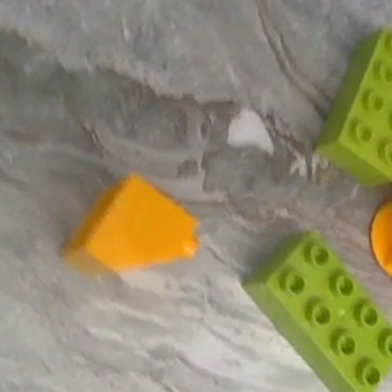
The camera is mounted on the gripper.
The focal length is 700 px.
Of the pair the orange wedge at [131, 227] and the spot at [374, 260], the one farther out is the spot at [374, 260].
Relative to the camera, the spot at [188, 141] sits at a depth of eleven inches.
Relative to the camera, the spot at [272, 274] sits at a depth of ten inches.
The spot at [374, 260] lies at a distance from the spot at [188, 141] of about four inches.
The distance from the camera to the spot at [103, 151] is ten inches.
